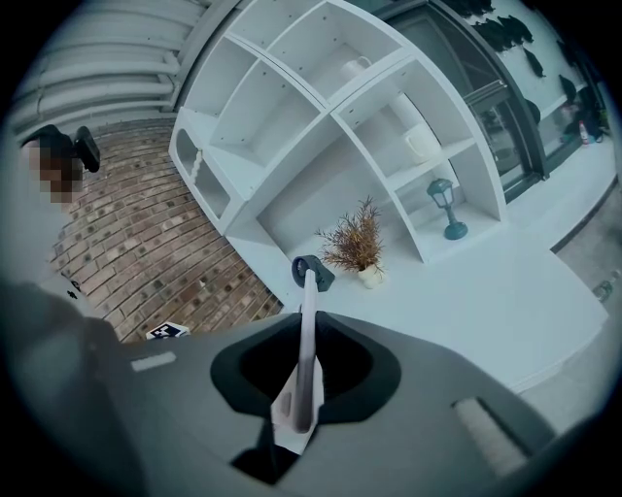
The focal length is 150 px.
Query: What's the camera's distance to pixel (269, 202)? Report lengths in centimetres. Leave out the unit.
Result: 79.1
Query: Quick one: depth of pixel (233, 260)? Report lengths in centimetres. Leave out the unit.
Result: 80.8
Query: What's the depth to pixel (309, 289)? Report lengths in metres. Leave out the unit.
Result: 0.124
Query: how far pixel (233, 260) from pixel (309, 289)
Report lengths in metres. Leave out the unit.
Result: 0.828
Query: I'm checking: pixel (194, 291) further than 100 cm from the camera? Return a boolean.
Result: false
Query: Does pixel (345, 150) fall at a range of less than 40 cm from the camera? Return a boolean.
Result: false
